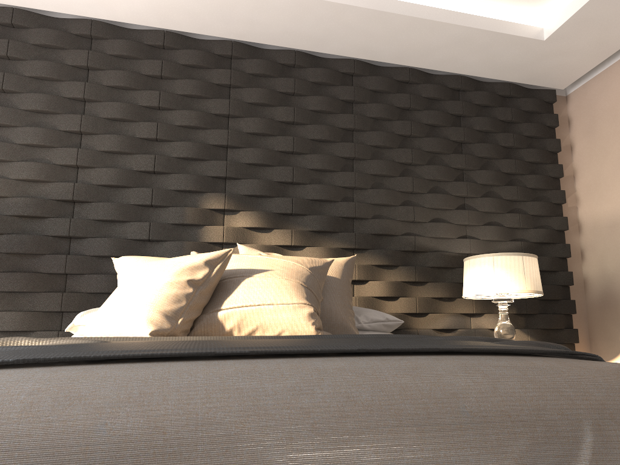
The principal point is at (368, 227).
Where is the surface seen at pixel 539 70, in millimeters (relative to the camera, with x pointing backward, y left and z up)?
(-3792, -1220, 1115)

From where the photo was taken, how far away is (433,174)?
3599 millimetres

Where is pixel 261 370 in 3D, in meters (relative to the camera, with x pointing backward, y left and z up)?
(-1.08, 0.22, -0.29)

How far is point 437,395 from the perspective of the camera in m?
1.08

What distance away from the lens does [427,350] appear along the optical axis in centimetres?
130

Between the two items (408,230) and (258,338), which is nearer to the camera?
(258,338)

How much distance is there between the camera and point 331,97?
11.4 ft

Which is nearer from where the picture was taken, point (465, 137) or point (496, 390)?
point (496, 390)

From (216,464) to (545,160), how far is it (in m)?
3.51

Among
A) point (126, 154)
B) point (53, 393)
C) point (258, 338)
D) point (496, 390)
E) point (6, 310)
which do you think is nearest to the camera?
point (53, 393)

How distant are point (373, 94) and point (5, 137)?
7.11 feet

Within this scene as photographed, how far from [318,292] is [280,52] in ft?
6.12

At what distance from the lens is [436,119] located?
3689 millimetres

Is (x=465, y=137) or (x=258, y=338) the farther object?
(x=465, y=137)

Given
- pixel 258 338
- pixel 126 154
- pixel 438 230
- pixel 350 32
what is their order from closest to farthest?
pixel 258 338
pixel 126 154
pixel 350 32
pixel 438 230

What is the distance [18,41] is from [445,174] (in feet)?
8.70

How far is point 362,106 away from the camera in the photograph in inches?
141

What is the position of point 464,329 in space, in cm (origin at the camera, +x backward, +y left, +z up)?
(-344, -62, -66)

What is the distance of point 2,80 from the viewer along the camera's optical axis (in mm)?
2909

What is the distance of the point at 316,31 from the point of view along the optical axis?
3282mm

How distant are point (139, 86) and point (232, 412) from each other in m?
2.72

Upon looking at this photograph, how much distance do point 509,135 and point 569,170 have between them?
0.60 meters

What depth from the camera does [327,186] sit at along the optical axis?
3.35 metres
